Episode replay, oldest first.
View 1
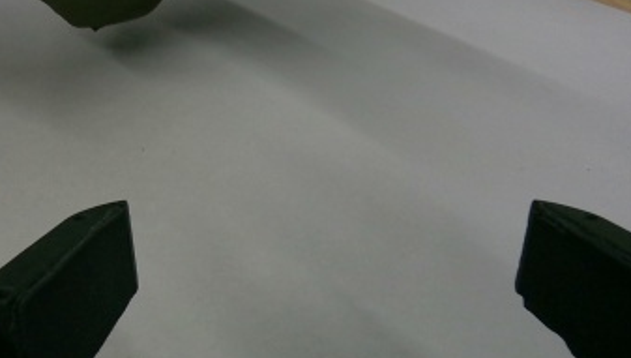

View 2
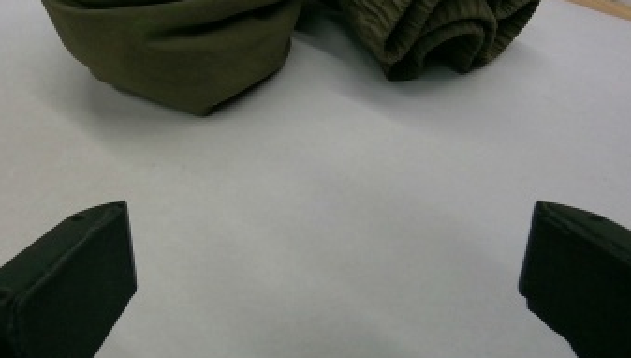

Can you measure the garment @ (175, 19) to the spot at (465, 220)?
about 14.4 cm
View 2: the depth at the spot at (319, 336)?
about 13.3 cm
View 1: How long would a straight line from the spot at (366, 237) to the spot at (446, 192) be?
about 4.5 cm
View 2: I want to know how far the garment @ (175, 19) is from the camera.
about 16.0 cm
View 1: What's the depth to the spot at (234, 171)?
about 16.8 cm
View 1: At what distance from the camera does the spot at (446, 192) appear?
about 17.6 cm
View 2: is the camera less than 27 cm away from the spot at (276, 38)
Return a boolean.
true
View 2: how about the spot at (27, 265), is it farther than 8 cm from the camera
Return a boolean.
false
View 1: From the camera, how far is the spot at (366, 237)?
about 15.5 cm
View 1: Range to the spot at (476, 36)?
about 26.9 cm
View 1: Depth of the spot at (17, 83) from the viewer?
about 18.7 cm
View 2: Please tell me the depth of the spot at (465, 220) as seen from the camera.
about 17.3 cm
